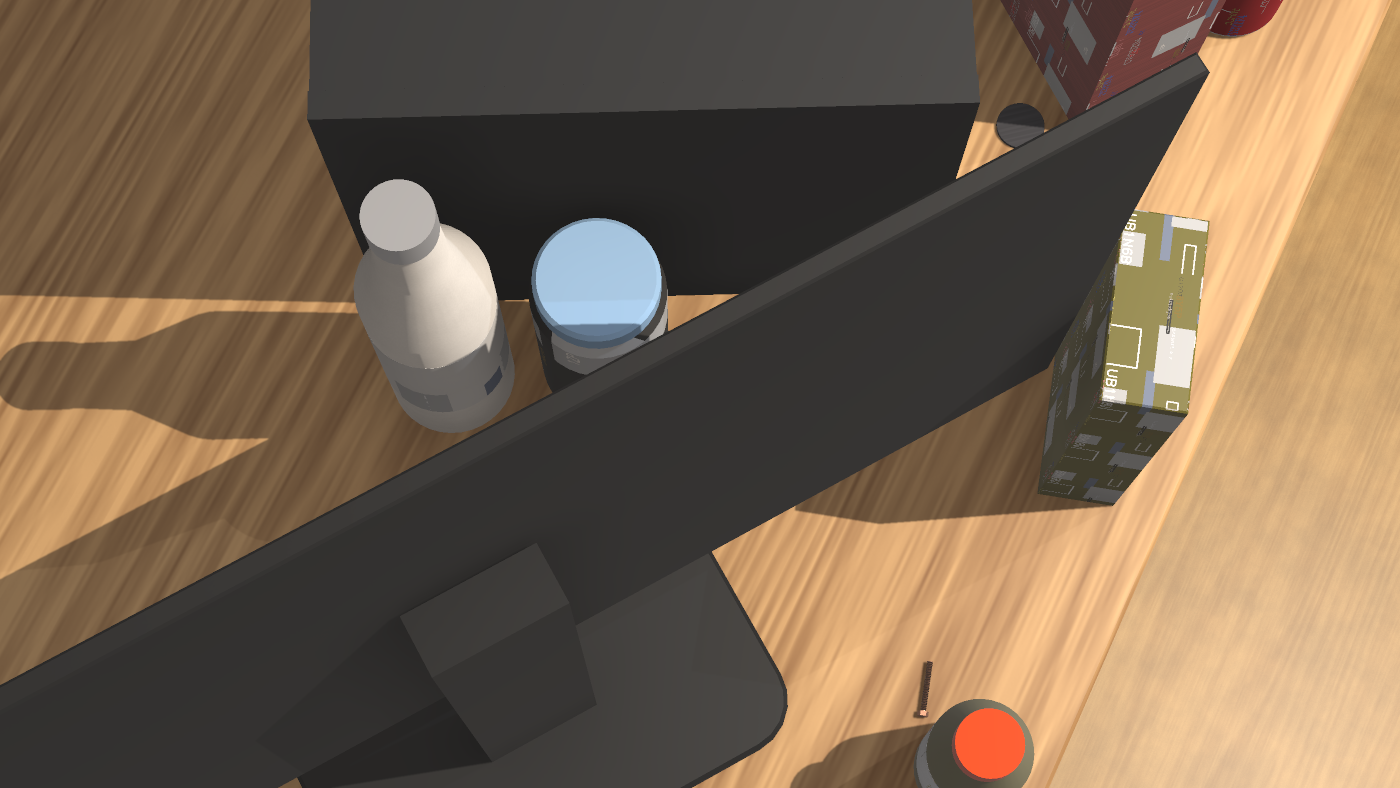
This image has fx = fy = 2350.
The camera sees the coin @ 1019,124 at a depth of 46.5 inches.
Of the monitor @ 601,521 and the bolt @ 925,691, nearest the camera position is the monitor.
The bottle @ 975,748 sits 39.4 inches from the camera.
Comparing point 1234,392 with point 444,703, the object at greater depth is point 1234,392.
The camera's distance to point 615,31 comes out to 36.8 inches.
In the real scene, the bolt @ 925,691 and the coin @ 1019,124 are separated by 11.5 inches, point to point.
Point 256,765 has a depth from the camera of 37.4 inches.
